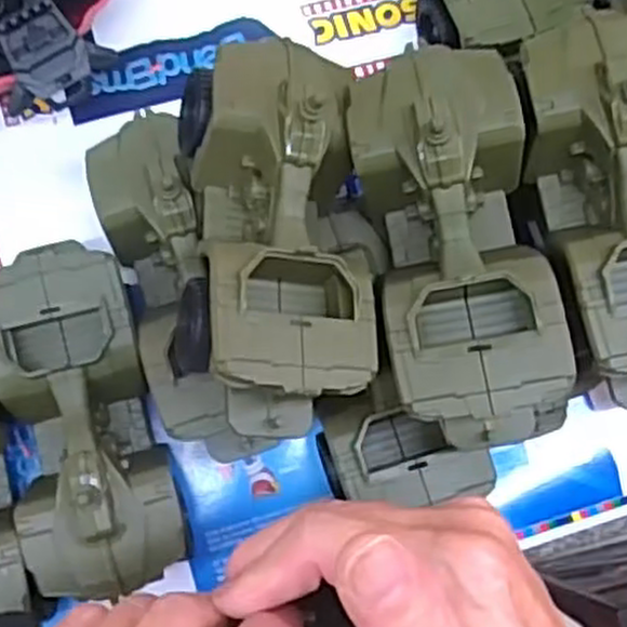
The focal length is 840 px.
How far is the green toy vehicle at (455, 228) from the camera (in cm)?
39.9
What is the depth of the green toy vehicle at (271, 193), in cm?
40.6
